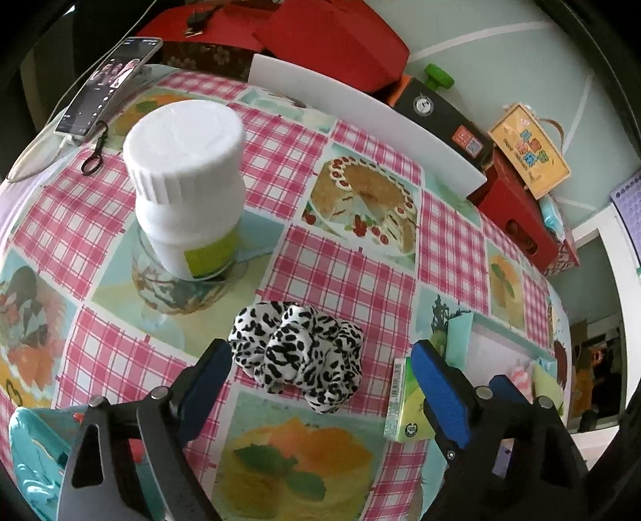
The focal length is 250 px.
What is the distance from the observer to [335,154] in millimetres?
234

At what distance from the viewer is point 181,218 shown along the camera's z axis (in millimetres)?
86

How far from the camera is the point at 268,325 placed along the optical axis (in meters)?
0.133

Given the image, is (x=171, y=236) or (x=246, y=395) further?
(x=246, y=395)

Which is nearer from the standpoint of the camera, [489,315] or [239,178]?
[239,178]

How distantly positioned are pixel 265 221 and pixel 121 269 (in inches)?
4.55

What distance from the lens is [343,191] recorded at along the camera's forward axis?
22.1 cm

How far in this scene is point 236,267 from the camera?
165 millimetres

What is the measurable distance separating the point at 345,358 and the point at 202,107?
0.508 ft

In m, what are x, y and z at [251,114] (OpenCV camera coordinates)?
(-0.072, -0.173, 0.216)

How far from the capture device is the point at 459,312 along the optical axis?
0.731 ft

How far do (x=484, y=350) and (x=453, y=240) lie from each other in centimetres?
13.3

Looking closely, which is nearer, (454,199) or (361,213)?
(361,213)

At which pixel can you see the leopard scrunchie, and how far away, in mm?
(299, 355), 120 mm

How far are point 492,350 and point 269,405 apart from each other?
24.6 cm

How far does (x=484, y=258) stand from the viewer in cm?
27.6

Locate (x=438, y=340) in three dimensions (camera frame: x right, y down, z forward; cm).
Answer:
(10.9, 5.9, 20.2)

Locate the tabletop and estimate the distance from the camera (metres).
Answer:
(361,257), 0.202 metres

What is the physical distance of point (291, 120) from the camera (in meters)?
0.232
